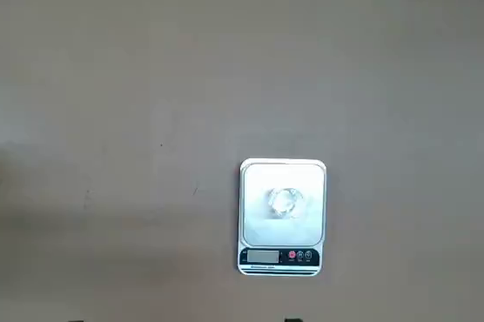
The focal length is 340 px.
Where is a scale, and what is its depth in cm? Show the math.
Pixel: (281, 218)
Endpoints: (280, 275), (283, 159)
Size in pixels = √((283 − 280)² + (275 − 159)²) = 116 px
Physical size ≈ 20.1 cm
Distance = focal length × physical size / size in pixels = 340 × 20.1 / 116 = 58.9 cm
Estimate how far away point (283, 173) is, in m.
0.56
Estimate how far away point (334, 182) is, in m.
0.59
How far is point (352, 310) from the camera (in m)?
0.61
